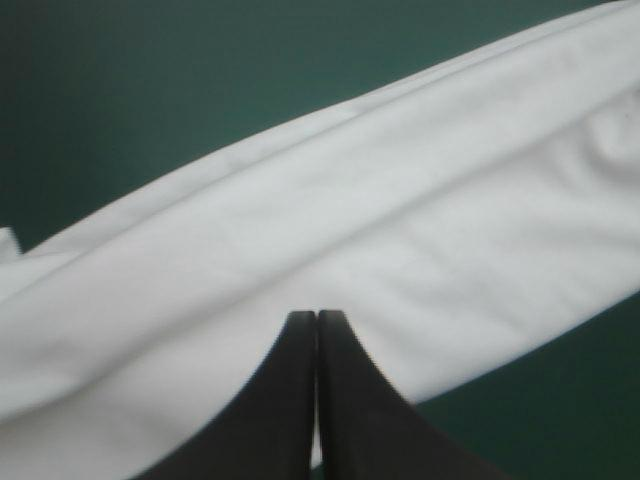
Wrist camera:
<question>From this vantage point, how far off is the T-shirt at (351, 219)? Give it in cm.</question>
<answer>About 23.1 cm.</answer>
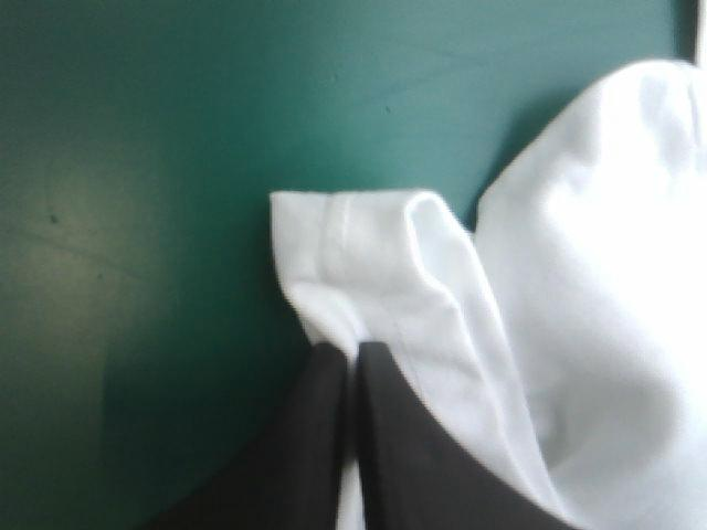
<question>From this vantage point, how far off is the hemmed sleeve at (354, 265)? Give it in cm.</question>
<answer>About 11.2 cm.</answer>
